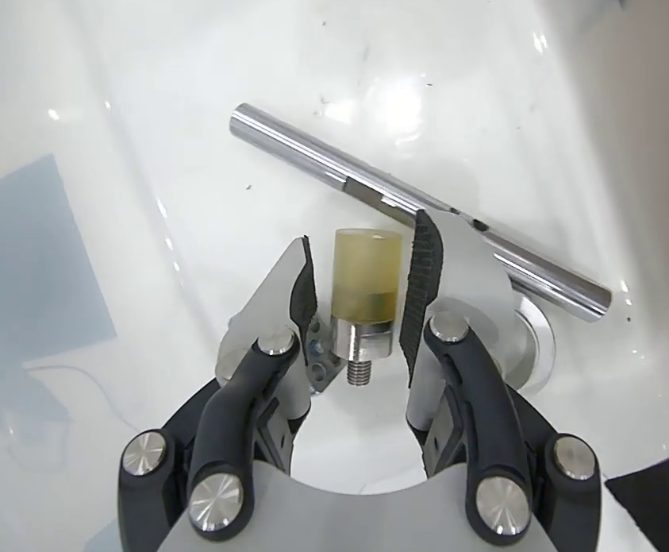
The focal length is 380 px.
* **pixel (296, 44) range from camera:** 14.9 centimeters
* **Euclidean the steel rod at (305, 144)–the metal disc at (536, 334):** 11.8 centimeters
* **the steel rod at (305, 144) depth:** 15.6 centimeters
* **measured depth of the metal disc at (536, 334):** 14.1 centimeters
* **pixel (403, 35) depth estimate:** 13.5 centimeters
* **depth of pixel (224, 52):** 16.0 centimeters
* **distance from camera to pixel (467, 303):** 9.6 centimeters
